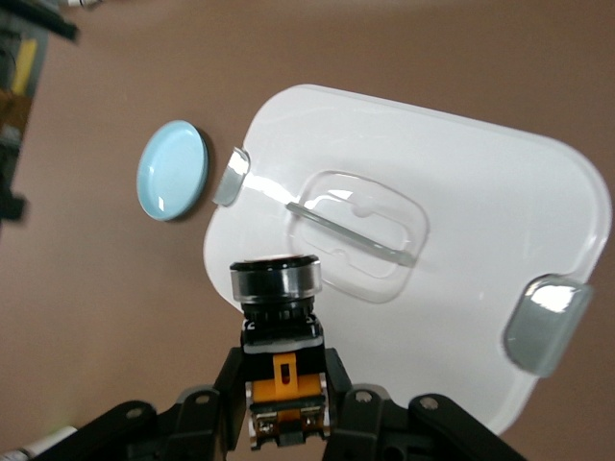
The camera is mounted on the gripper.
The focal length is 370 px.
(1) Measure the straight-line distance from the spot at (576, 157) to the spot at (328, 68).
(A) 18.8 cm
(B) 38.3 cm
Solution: (B) 38.3 cm
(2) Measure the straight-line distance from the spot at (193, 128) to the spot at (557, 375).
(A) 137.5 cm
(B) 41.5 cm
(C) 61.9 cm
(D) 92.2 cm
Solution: (C) 61.9 cm
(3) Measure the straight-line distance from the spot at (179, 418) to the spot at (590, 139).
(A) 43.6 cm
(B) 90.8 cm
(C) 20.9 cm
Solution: (A) 43.6 cm
